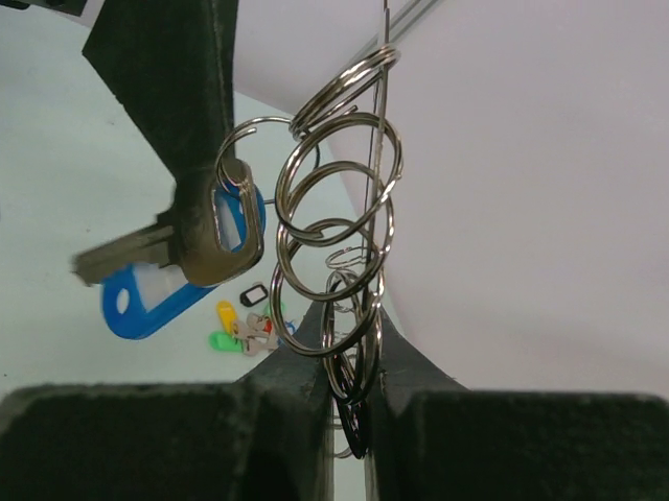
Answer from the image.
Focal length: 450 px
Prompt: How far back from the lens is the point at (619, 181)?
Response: Somewhere near 23.7 in.

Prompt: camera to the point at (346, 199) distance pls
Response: Maybe 35.2 in.

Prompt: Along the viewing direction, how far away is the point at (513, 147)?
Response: 27.8 in, roughly.

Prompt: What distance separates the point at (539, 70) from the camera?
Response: Its depth is about 27.1 in.

